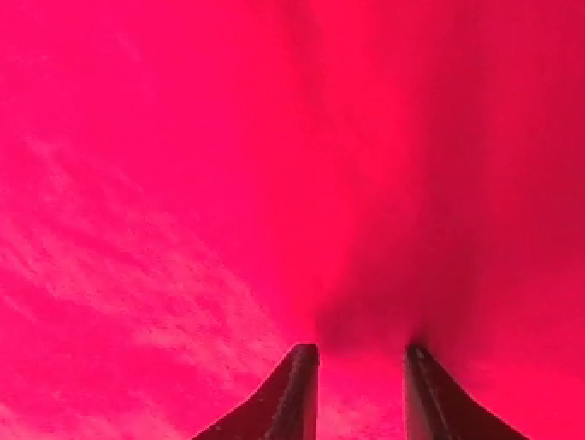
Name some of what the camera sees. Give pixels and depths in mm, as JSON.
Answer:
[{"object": "cloth", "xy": [156, 113], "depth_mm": 132}]

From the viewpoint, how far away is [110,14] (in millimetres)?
124

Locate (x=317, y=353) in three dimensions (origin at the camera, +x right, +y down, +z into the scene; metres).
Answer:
(0.006, 0.030, 0.149)

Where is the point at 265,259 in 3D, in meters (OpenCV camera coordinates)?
(-0.005, 0.008, 0.141)

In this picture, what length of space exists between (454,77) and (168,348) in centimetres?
10.3

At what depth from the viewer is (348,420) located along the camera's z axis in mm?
159

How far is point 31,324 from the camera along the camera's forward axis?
18.7 cm

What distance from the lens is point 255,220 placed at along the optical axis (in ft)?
0.45

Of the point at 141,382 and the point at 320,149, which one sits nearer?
the point at 320,149

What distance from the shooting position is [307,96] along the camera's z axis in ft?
0.39

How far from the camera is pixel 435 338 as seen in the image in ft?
0.44

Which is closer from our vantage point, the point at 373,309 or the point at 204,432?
the point at 204,432

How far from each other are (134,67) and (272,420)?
0.07 m

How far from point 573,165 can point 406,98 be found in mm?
29

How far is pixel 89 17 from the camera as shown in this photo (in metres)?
0.13

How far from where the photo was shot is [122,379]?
18.4cm

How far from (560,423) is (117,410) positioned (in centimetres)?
12.0

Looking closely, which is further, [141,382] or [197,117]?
[141,382]
